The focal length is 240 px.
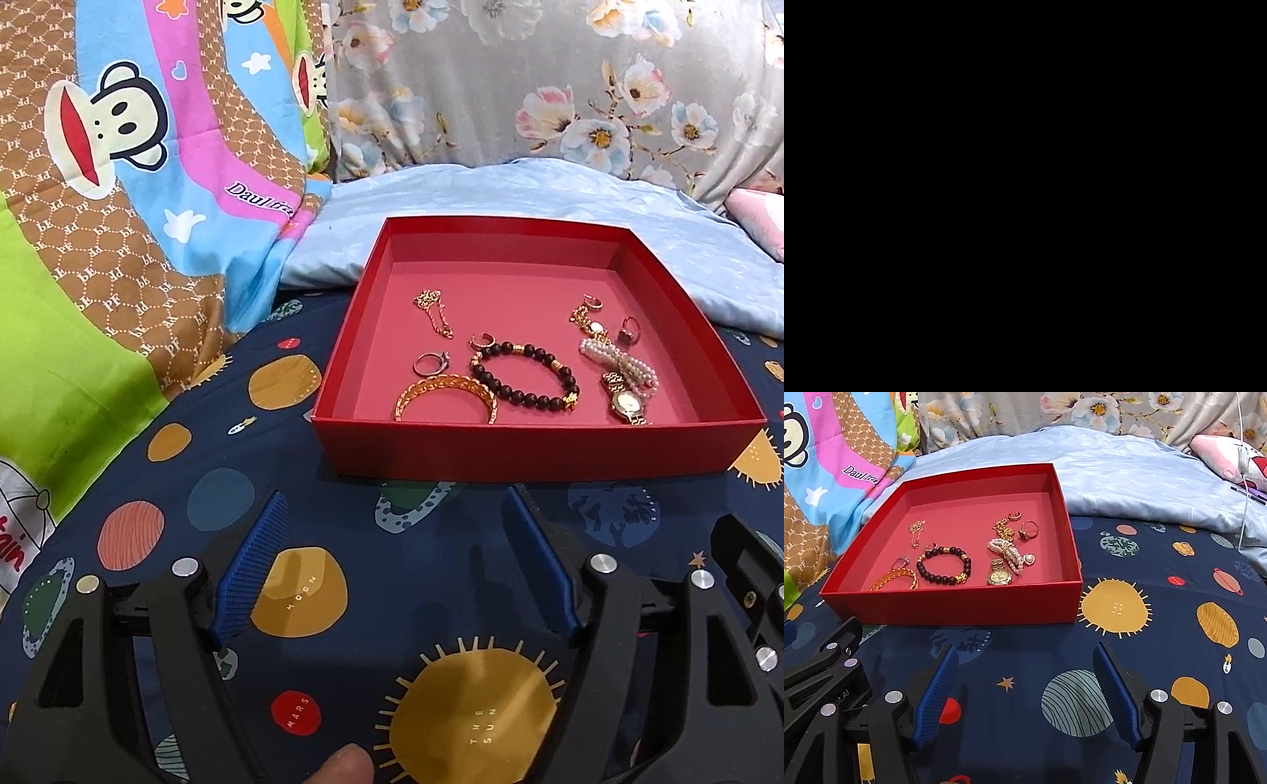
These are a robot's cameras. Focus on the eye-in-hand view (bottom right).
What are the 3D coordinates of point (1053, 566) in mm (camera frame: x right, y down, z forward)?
(29, -22, 245)

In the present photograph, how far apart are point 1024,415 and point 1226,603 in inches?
42.64

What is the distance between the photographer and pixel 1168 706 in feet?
0.208

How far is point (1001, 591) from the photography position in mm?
166

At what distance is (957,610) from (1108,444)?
0.940 meters

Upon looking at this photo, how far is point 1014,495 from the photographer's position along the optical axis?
35.1 cm

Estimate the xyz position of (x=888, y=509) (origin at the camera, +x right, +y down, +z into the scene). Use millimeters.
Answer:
(-197, -112, 298)

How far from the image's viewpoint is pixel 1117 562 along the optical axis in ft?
0.849

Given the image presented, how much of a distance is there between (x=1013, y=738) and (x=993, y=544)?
0.202 meters

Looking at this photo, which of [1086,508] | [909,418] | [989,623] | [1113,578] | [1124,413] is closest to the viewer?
[989,623]

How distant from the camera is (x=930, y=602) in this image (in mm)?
174

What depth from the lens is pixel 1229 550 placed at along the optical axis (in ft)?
0.938

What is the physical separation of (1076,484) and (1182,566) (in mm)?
232

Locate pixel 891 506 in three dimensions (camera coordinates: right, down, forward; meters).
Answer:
(-0.197, -0.121, 0.308)

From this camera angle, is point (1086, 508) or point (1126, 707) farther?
point (1086, 508)

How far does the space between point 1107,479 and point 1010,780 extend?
48.6 centimetres

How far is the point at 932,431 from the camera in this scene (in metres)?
0.913

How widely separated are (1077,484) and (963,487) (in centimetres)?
19.3

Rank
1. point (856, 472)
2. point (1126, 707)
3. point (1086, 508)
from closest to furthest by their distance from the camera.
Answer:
point (1126, 707) < point (1086, 508) < point (856, 472)

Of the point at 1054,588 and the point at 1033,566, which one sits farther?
the point at 1033,566

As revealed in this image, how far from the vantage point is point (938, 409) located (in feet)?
2.830

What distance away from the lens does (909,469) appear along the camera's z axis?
664mm

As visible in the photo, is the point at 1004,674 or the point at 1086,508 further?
the point at 1086,508
